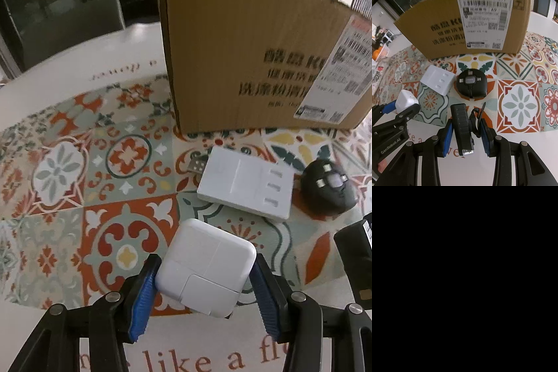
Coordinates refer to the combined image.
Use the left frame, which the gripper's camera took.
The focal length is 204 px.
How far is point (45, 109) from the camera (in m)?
0.231
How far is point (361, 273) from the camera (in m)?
0.109
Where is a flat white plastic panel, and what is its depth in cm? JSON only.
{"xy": [247, 188], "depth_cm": 16.0}
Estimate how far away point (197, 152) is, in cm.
19.1
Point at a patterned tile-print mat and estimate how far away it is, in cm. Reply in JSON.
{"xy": [128, 188], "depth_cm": 17.8}
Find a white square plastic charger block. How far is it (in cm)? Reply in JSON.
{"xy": [207, 270], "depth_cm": 9.7}
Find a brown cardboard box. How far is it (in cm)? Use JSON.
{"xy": [257, 65], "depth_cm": 12.1}
